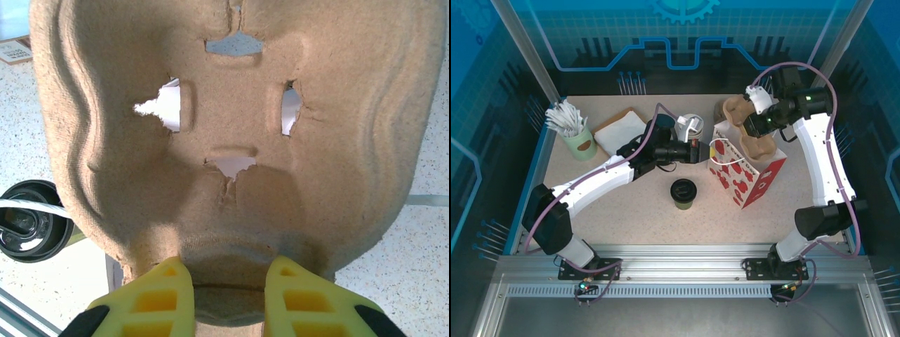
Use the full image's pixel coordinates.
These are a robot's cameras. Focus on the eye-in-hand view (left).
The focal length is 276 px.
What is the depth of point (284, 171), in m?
0.10
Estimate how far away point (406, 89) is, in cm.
7.1
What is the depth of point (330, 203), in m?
0.09
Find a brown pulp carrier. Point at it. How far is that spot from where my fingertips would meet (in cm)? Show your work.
Where the fingertips would meet: at (229, 273), depth: about 9.3 cm
Brown pulp carrier: at (232, 105), depth: about 10.4 cm
Ahead = object depth - fingertip depth = 10.4 - 9.3 = 1.1 cm
Right of the fingertips: about 0.1 cm
Down from the fingertips: about -5.9 cm
Total distance = sqrt(ahead^2 + right^2 + down^2) = sqrt(1.1^2 + 0.1^2 + (-5.9)^2) = 6.0 cm
